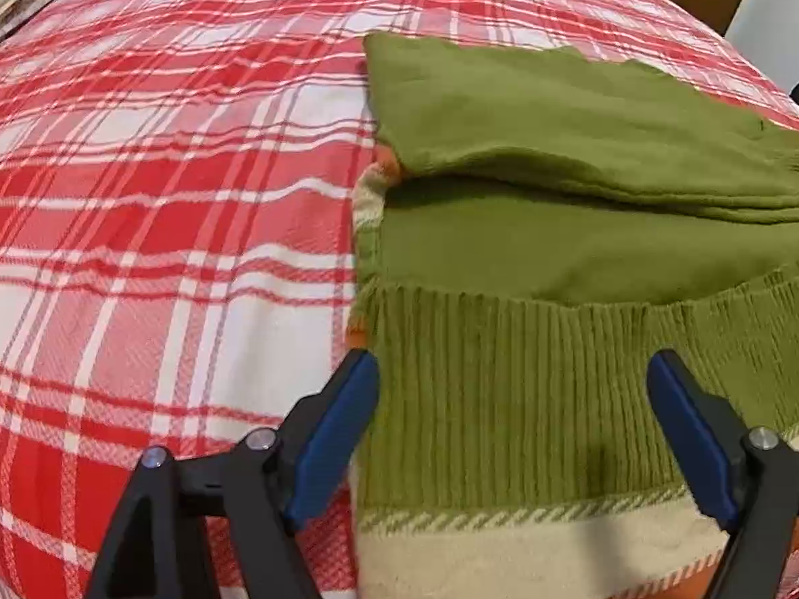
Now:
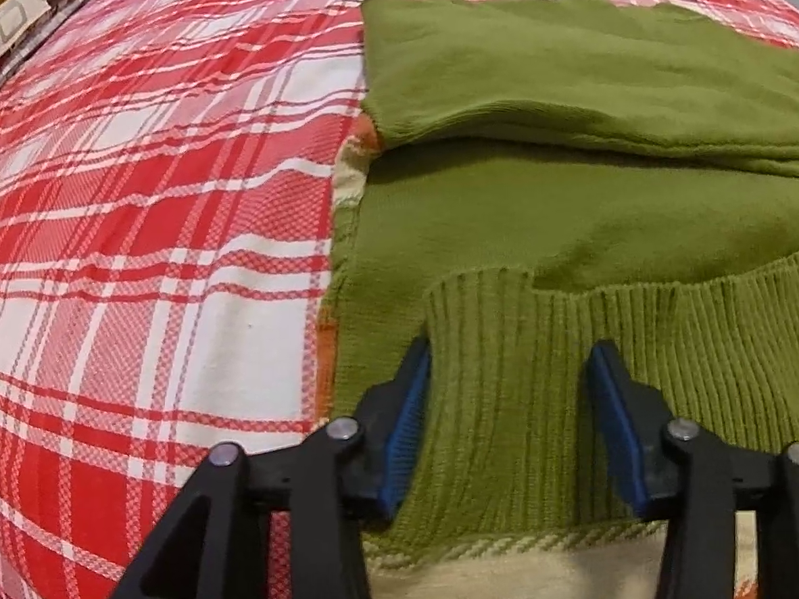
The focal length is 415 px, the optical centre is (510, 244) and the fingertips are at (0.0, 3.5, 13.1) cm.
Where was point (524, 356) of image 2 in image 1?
[528, 358]
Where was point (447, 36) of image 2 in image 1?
[446, 80]
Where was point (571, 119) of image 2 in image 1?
[560, 166]
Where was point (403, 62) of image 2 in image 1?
[409, 101]
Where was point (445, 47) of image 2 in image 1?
[445, 91]
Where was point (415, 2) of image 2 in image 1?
[411, 42]
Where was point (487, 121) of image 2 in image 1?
[490, 163]
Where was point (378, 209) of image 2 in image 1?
[396, 232]
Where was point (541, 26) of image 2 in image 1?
[526, 77]
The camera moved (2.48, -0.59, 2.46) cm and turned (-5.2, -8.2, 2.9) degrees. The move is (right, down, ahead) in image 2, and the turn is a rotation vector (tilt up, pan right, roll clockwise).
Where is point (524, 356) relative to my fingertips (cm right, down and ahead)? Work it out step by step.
Match in image 1: (528, 358)
Lens distortion: small
With the camera's turn undone = (528, 358) rotated by (5.2, 8.2, -2.9) degrees = (592, 317)
Shift in x = 592 - 524 = 68 px
Pixels from centre = 592 - 510 = 82 px
Depth = (focal length * move right - pixels from centre * move ahead) / shift = (415 * 2.48 - 82 * 2.46) / 68 = (1029.2 - 201.72) / 68 = 827.48 / 68 = 12.2 cm
Right of the camera = (x - centre x) * depth / focal length = (524 - 510) * 12.2 / 415 = 0.4 cm
Down from the camera = (y - centre y) * depth / focal length = (356 - 244) * 12.2 / 415 = 3.3 cm
Offset = (right, down, depth) - fingertips = (0.4, 3.3, 12.2) - (0.0, 3.5, 13.1) = (0.4, -0.2, -0.9) cm
Between the fingers? yes
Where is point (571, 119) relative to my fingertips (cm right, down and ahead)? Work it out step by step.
Match in image 1: (560, 166)
Lens distortion: small
With the camera's turn undone = (560, 166) rotated by (5.2, 8.2, -2.9) degrees = (618, 119)
Shift in x = 618 - 571 = 47 px
Pixels from centre = 618 - 510 = 108 px
Depth = (focal length * move right - pixels from centre * move ahead) / shift = (415 * 2.48 - 108 * 2.46) / 47 = (1029.2 - 265.68) / 47 = 763.52 / 47 = 16.2 cm
Right of the camera ≈ 2.5 cm
Down from the camera ≈ -5.1 cm
Offset = (right, down, depth) - fingertips = (2.5, -5.1, 16.2) - (0.0, 3.5, 13.1) = (2.5, -8.6, 3.1) cm
Between the fingers? no
